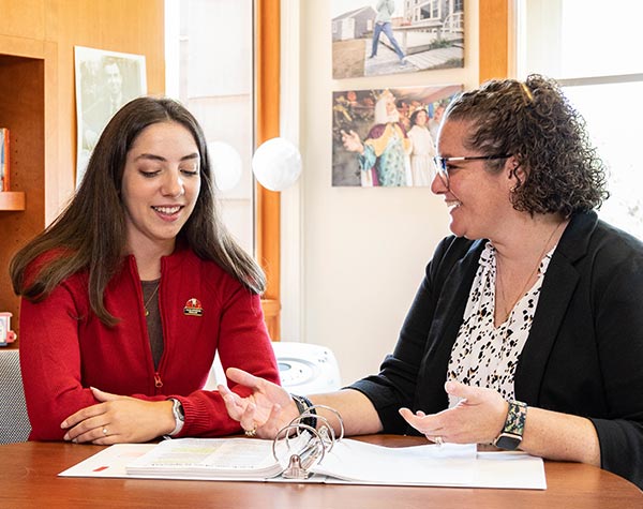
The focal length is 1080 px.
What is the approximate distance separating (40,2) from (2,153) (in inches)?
21.6

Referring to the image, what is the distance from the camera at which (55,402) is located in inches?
84.3

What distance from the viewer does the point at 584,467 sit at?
5.76 ft

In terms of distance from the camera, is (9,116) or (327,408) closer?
(327,408)

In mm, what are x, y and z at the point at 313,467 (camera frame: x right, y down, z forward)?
(-12, 325, 1650)

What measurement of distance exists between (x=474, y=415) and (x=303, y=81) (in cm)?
338

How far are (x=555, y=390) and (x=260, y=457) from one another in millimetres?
646

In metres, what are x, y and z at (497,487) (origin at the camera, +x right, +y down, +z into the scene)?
(0.26, 0.34, 1.59)

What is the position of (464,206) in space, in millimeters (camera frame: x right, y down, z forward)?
(305, -103, 2307)

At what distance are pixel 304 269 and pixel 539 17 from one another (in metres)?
1.53

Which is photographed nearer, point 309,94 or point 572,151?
point 572,151

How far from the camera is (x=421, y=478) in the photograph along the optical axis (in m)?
1.64

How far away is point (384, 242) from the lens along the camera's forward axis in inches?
190

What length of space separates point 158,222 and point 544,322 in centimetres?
89

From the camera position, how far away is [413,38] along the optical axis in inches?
186

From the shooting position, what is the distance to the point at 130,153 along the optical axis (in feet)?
8.13

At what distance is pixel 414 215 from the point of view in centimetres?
475

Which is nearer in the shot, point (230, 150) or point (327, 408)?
point (327, 408)

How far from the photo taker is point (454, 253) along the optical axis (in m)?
2.46

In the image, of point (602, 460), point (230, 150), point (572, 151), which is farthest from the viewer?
point (230, 150)

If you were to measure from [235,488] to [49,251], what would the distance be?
1.00 meters

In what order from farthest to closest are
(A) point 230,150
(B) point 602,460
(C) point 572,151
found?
(A) point 230,150 > (C) point 572,151 > (B) point 602,460

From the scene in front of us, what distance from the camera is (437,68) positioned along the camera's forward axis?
4656mm
